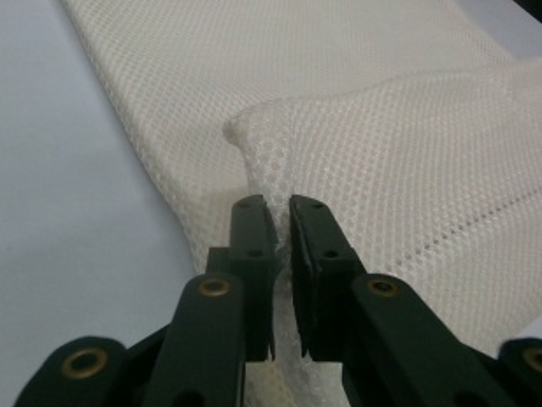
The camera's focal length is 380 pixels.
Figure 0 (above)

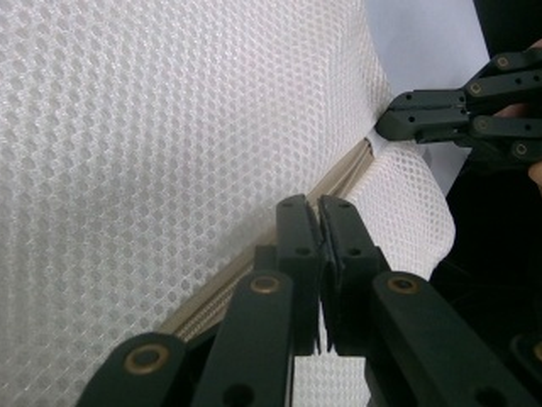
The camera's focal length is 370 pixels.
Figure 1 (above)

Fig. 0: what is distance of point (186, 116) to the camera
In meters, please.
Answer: Its depth is about 0.190 m.
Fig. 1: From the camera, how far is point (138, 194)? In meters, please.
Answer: The camera is 0.110 m from point (138, 194).
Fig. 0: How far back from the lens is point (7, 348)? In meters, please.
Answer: 0.116 m or so.
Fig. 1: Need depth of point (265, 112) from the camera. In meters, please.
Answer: Maybe 0.139 m.
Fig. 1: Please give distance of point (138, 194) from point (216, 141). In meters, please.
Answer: Looks like 0.032 m.
